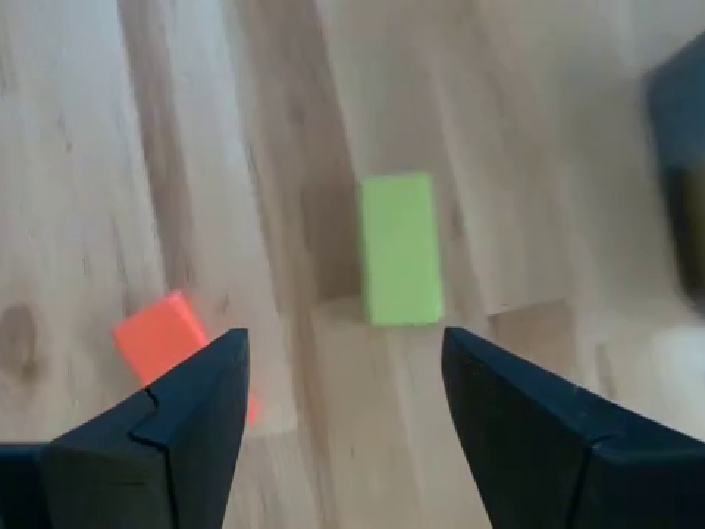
From the camera's view, does the green bar at (398, 246) sit to the right or to the left of the red block at (168, 337)?
right
Image question: is the green bar at (398, 246) up or down from the red block at (168, 337)?
up
Would 10 centimetres of travel straight ahead put the fingertips further forward than the red block at (168, 337)?
yes
